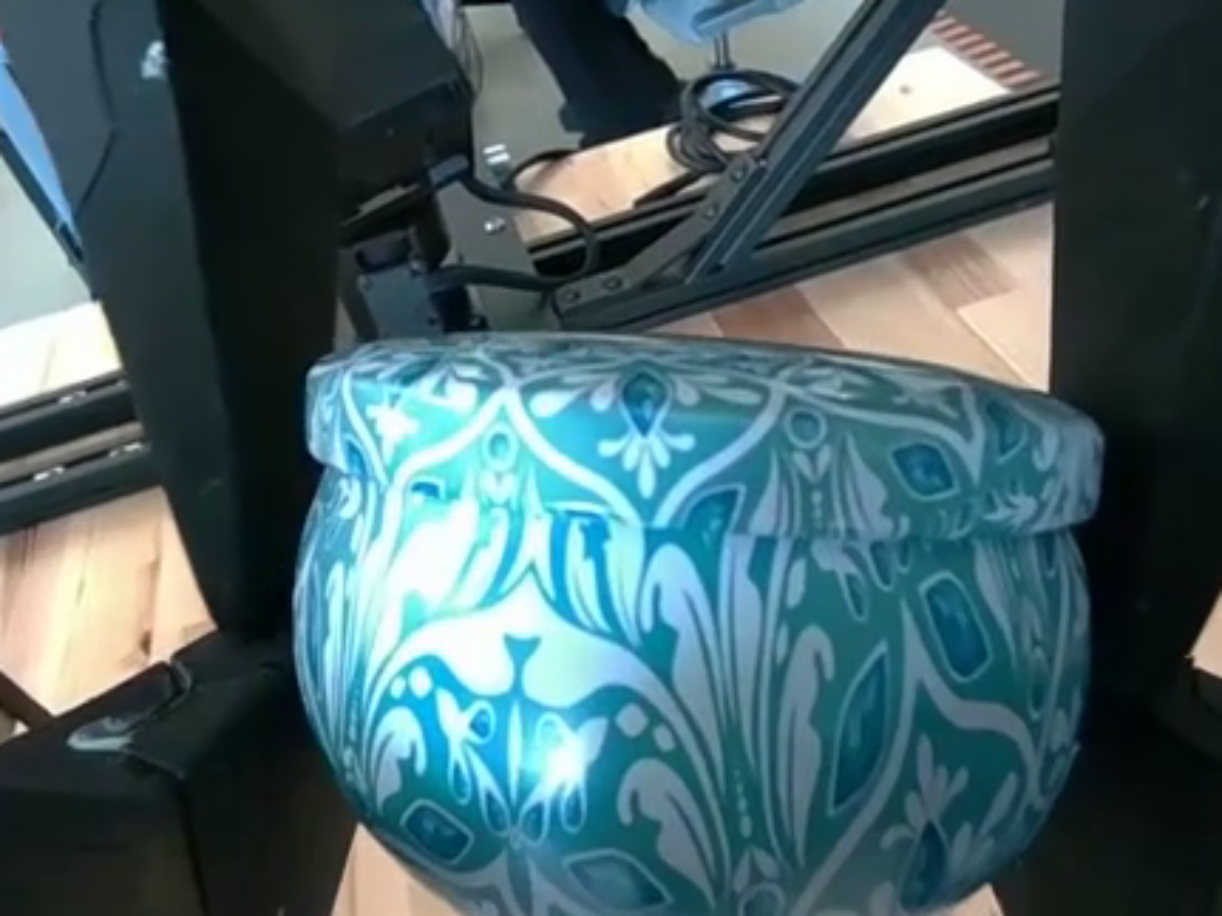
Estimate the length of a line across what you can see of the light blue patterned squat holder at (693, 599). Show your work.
Real size: about 6.0 cm
Opposite edges: (300, 624), (1087, 670)
Size in the image = sqrt((1087 - 300)^2 + (670 - 624)^2) = 788 px
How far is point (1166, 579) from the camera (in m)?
0.070
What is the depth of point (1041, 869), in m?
0.079
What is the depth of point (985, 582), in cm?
6.3
